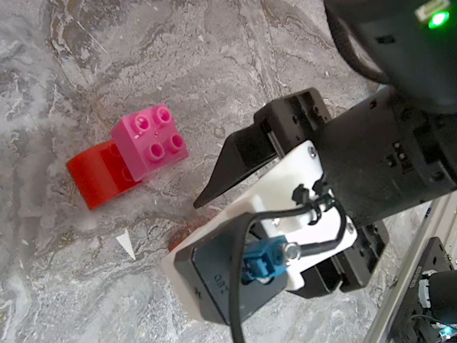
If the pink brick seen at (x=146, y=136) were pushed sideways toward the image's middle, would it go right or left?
Right
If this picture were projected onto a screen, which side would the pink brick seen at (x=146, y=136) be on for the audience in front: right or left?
Left
